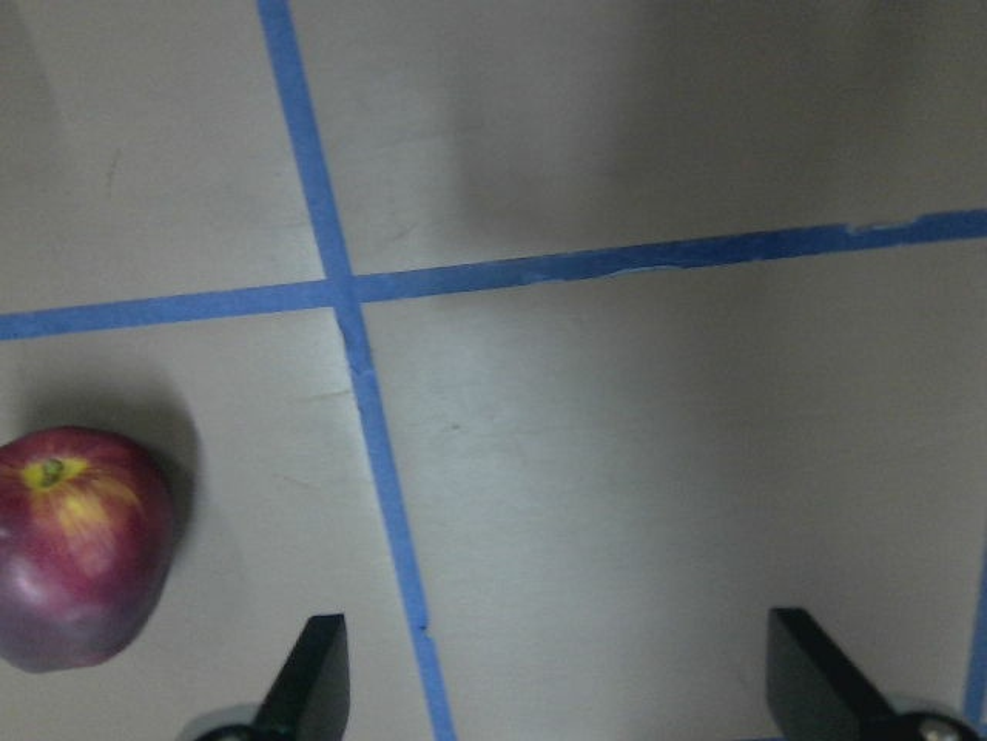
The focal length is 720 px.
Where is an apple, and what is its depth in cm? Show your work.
Position in the image: (87, 513)
Endpoints: (87, 429), (87, 666)
Size in the image = 666 - 429 = 237 px
Actual size ≈ 8.2 cm
Distance from the camera = focal length · actual size / size in the image = 720 · 8.2 / 237 = 24.9 cm
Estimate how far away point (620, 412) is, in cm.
27.0
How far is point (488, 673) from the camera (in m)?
0.322
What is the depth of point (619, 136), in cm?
23.2
